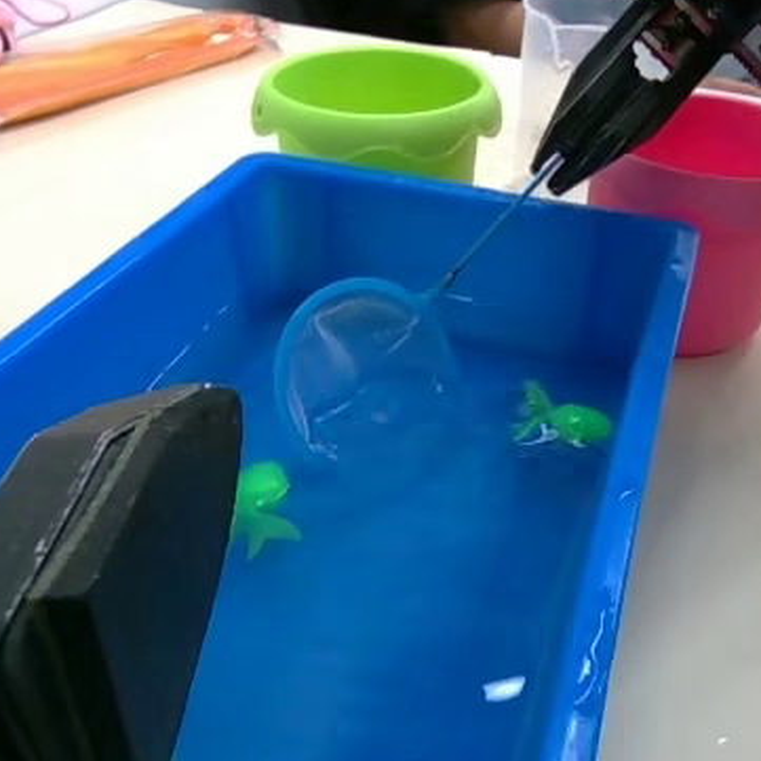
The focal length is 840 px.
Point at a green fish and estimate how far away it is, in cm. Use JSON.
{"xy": [572, 424], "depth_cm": 31.4}
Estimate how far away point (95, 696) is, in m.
0.062
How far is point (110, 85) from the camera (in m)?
0.626
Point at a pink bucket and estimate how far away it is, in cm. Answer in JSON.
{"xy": [740, 182], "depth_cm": 30.4}
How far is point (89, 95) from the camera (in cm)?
61.4
